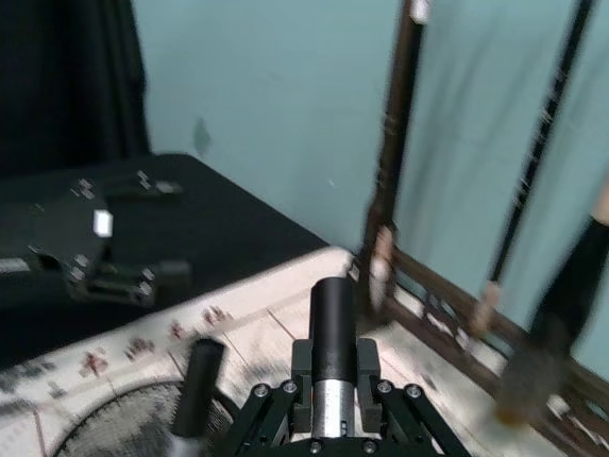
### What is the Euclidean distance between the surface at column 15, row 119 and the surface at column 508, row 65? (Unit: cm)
The surface at column 15, row 119 and the surface at column 508, row 65 sit about 87.7 centimeters from each other.

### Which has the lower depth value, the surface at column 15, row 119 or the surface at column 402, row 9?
Between the surface at column 15, row 119 and the surface at column 402, row 9, the lens is nearest to the surface at column 402, row 9.

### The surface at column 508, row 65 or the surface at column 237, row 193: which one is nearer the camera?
In this photo, of the surface at column 508, row 65 and the surface at column 237, row 193, the one closer to the camera is the surface at column 508, row 65.

